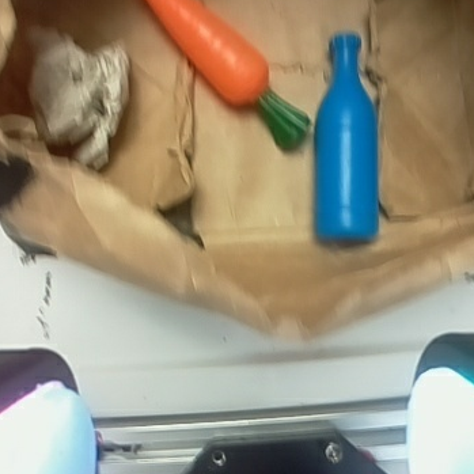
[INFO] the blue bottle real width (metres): 0.031
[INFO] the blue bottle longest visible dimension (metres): 0.109
